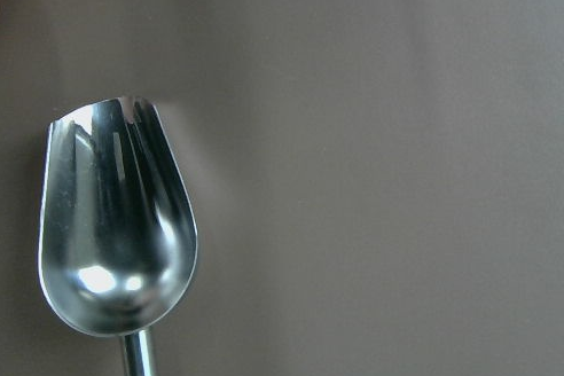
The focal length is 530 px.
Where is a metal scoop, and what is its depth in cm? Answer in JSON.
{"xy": [116, 232], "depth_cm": 33.1}
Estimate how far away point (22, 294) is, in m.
0.35
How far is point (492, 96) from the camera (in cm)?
35.9
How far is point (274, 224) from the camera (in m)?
0.36
